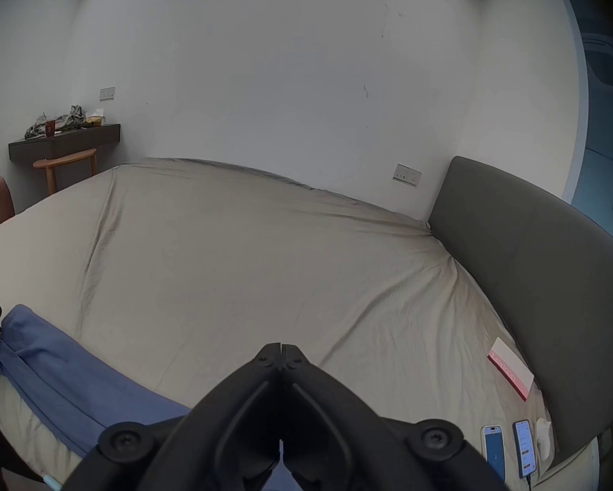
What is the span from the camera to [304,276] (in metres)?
0.572

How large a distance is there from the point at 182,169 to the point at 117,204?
0.558m

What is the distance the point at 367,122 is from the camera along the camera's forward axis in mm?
1159

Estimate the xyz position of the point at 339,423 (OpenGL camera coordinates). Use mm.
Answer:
(12, -54, -54)

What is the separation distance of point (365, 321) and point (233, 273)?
0.325 metres

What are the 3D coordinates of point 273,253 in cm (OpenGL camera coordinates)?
(-9.1, -2.2, -62.0)

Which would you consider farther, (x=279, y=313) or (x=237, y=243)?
(x=237, y=243)

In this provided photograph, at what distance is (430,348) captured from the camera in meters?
0.456

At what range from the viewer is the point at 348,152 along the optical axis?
125.2cm

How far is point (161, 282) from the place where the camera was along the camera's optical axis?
0.409 m

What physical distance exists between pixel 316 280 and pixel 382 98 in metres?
1.143

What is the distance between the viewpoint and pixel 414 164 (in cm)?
126.2

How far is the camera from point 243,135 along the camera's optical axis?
1.207m

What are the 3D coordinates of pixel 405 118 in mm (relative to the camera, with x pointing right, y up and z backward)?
(602, 741, -1131)

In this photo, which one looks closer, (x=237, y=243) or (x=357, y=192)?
(x=237, y=243)

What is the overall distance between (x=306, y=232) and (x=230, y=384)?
72.8cm

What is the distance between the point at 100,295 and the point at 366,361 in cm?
54.9

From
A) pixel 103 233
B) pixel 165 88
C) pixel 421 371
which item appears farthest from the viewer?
pixel 165 88

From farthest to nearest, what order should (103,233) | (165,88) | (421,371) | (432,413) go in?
(165,88)
(103,233)
(421,371)
(432,413)

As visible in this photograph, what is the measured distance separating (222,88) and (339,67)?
0.686 meters

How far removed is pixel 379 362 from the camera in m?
0.394

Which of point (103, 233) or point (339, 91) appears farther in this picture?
point (339, 91)

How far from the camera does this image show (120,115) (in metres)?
1.067
